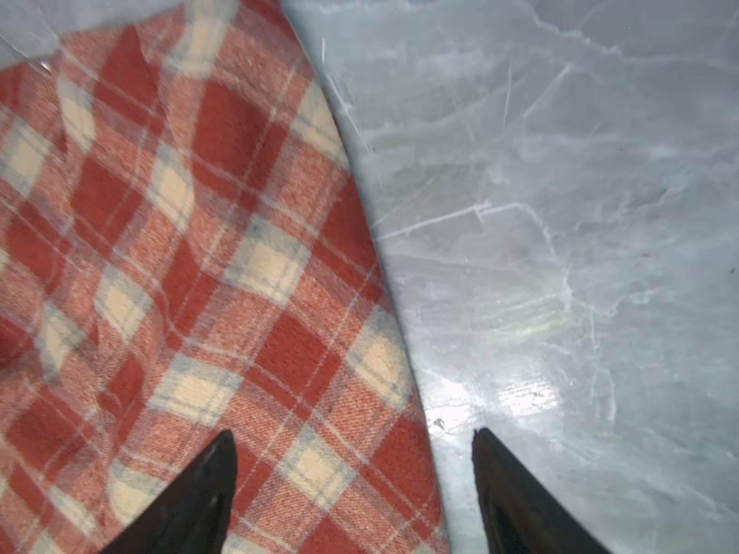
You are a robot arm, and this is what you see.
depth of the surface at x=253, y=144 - 18 cm.
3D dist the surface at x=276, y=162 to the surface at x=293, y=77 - 5 cm.
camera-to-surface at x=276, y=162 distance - 18 cm.
